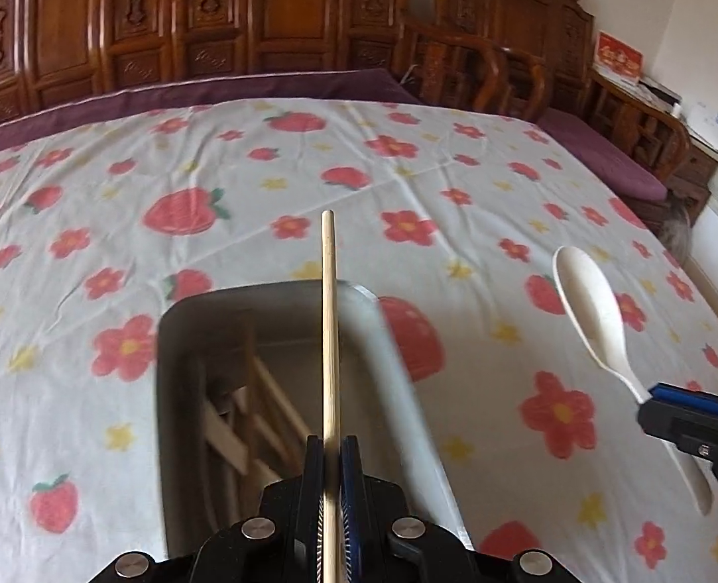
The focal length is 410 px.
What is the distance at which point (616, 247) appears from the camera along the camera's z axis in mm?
446

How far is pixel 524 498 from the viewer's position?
21.0 centimetres

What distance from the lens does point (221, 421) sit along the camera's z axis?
7.77 inches

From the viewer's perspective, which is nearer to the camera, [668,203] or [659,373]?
[659,373]

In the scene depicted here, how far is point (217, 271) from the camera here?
303 mm

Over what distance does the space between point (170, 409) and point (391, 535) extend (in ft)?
0.511

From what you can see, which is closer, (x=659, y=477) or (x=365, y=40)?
(x=659, y=477)

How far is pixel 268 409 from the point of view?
223mm

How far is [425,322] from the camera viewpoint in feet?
0.974

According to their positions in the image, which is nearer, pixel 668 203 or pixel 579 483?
pixel 579 483

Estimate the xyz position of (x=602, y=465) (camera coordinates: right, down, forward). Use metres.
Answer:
(0.176, 0.115, 0.231)

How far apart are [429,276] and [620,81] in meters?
1.723

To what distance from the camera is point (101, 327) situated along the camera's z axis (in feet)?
0.821

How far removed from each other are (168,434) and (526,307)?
11.35 inches

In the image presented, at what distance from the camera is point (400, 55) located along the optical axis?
1.128 metres

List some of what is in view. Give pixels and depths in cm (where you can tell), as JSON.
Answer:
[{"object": "single wooden chopstick", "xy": [329, 320]}, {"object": "grey utensil box", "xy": [402, 387], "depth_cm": 19.7}, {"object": "cream spoon", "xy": [592, 307], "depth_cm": 17.0}, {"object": "white cloth", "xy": [1, 295], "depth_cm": 25.4}]

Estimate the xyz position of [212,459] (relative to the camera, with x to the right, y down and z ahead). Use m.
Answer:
(-0.075, 0.085, 0.186)

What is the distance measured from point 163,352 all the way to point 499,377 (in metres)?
0.218
